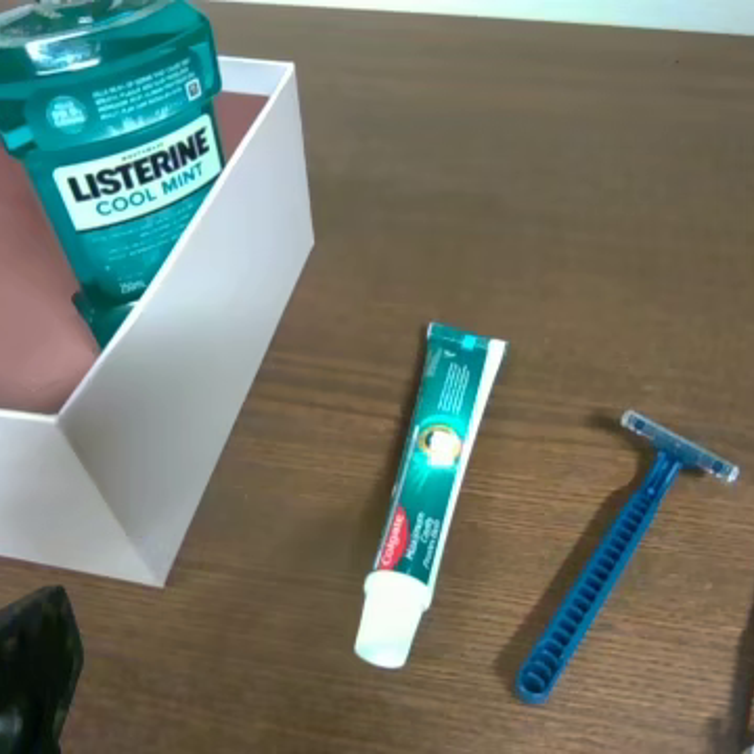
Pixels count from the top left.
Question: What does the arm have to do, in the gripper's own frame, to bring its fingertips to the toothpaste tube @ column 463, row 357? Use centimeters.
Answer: Shift 2.3 cm right, 4.0 cm down and 18.9 cm forward.

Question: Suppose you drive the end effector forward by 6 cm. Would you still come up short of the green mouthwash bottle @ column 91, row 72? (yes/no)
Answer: yes

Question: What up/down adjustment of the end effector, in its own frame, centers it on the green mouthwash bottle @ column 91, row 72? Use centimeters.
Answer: Move 7.0 cm up.

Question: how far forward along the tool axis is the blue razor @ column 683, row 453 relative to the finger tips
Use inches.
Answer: Roughly 5.8 in ahead of the tips.

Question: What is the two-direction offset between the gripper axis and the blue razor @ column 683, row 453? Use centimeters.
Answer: Aligning the claw with the blue razor @ column 683, row 453 in the gripper's frame takes 10.3 cm right and 6.0 cm down.

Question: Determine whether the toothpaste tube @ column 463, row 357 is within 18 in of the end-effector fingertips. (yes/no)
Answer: yes

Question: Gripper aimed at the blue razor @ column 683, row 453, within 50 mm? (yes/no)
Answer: no

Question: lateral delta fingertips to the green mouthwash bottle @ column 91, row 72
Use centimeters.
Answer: About 9.6 cm left.

